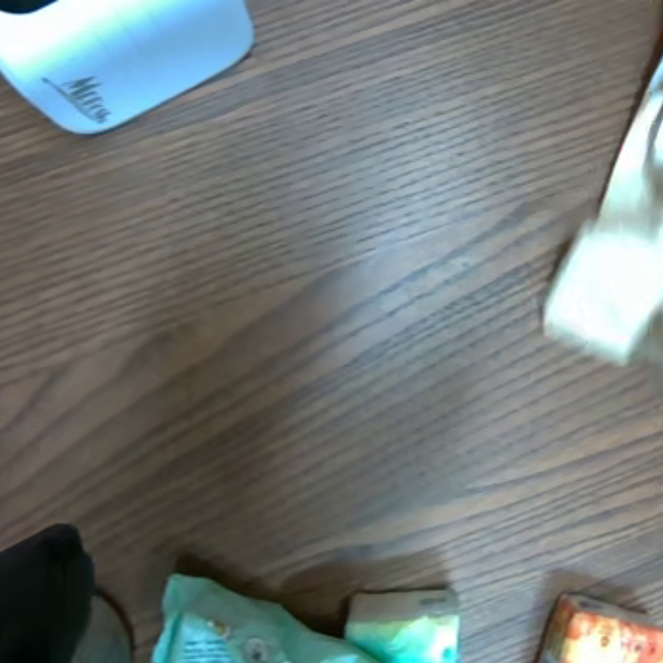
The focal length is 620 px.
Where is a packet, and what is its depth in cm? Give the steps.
Pixel: (402, 623)
Edges: (346, 639), (457, 639)
Size in pixels = 457 - 346 = 111 px
Real size ≈ 4.9 cm
Depth = focal length * real size / size in pixels = 620 * 4.9 / 111 = 27.4 cm
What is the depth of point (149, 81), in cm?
25.0
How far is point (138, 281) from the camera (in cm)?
27.8
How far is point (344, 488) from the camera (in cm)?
29.6
